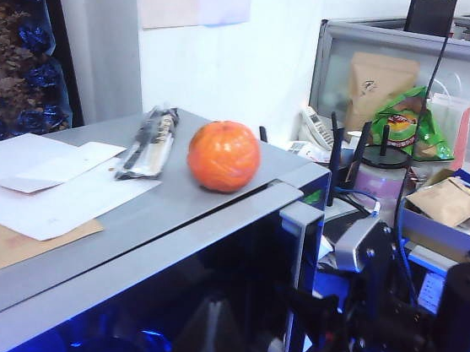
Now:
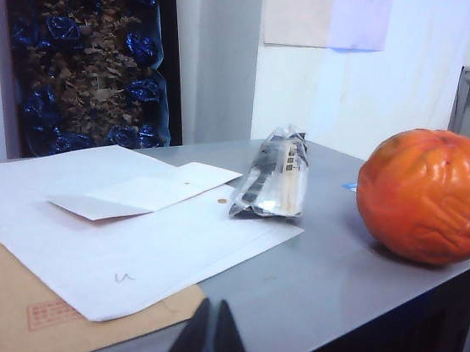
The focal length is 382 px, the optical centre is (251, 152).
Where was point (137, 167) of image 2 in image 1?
[49, 150]
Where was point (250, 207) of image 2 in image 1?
[127, 172]
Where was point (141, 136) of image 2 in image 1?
[46, 115]
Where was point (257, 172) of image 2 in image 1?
[136, 146]
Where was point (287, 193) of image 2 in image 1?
[153, 160]
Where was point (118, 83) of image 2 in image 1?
[18, 72]
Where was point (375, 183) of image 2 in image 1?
[192, 153]
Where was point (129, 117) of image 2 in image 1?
[33, 101]
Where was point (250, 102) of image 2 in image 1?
[138, 77]
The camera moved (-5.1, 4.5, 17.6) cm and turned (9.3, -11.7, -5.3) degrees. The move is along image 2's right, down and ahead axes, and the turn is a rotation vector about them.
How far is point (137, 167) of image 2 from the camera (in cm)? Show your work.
Match in image 1: (49, 150)
Lens distortion: small
Without the rotation = (49, 150) rotated by (-9.3, 11.7, 5.3) degrees = (137, 196)
Shift in y = 196 − 167 = 29 px
Pixels from centre = 196 − 152 = 44 px
Depth = (focal length × move down − pixels from centre × move ahead) ÷ shift = (382 × 4.5 − 44 × 17.6) ÷ 29 = (1719 − 774.4) ÷ 29 = 944.6 ÷ 29 = 32.6 cm
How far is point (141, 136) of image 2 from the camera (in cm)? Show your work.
Match in image 1: (46, 115)
Lens distortion: small
Without the rotation = (46, 115) rotated by (-9.3, 11.7, 5.3) degrees = (140, 164)
Shift in y = 164 − 136 = 28 px
Pixels from centre = 164 − 152 = 12 px
Depth = (focal length × move down − pixels from centre × move ahead) ÷ shift = (382 × 4.5 − 12 × 17.6) ÷ 28 = (1719 − 211.2) ÷ 28 = 1507.8 ÷ 28 = 53.9 cm
